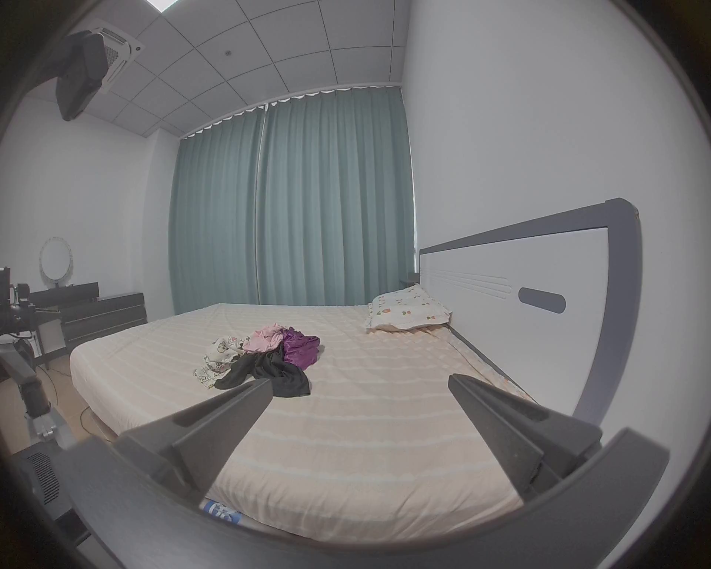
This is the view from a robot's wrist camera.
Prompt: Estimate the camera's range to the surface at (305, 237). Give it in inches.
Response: 76.1 in

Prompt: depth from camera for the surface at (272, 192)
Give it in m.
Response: 1.902 m

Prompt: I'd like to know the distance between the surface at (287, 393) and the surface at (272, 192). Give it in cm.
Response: 207.8 cm

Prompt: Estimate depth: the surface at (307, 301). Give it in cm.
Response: 200.5 cm

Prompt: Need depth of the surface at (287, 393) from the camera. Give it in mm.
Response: 473 mm

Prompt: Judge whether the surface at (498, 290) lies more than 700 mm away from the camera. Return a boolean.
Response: false

